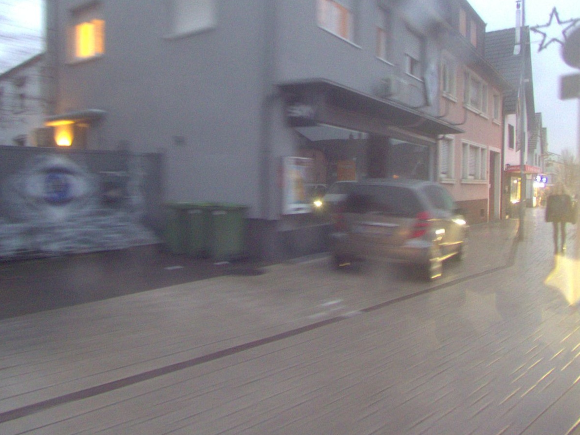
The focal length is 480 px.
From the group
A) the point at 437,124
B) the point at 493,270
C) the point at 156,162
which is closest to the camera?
the point at 493,270

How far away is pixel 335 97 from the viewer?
9.90 metres

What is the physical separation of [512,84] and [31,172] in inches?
977

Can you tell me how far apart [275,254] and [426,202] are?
2.92m

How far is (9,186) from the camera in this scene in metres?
8.23

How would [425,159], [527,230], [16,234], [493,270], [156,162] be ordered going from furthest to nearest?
1. [527,230]
2. [425,159]
3. [156,162]
4. [493,270]
5. [16,234]

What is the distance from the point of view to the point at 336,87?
8895mm

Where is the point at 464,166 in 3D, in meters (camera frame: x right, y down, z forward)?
(7.18, -2.04, 20.73)

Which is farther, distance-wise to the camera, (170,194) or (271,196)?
(170,194)

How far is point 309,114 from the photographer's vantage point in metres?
8.76

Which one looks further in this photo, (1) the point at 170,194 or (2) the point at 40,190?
(1) the point at 170,194

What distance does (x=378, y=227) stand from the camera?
26.0ft

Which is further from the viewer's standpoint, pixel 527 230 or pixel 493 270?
pixel 527 230

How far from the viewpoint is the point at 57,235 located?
29.1 feet

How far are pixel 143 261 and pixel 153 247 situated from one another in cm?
175

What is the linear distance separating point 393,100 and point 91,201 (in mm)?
7334

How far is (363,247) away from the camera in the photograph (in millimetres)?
7986

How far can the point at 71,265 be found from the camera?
328 inches

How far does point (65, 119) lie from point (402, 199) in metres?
9.11

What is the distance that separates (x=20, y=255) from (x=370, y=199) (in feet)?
21.8

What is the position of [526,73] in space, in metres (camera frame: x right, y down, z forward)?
(14.72, -8.73, 31.46)

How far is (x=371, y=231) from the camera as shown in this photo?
798 centimetres

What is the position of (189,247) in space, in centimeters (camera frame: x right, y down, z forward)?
(-204, 58, 968)
